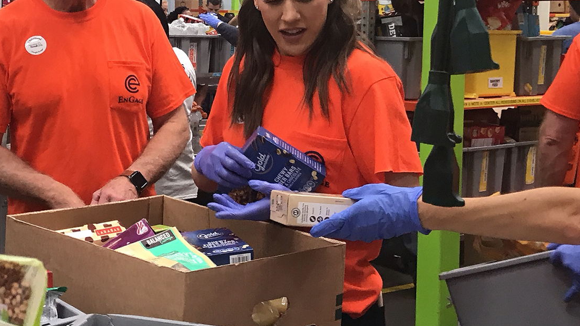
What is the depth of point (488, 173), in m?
4.38
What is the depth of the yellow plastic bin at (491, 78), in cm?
442.2
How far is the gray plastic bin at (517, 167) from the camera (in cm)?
453.1
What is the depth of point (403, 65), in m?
4.29
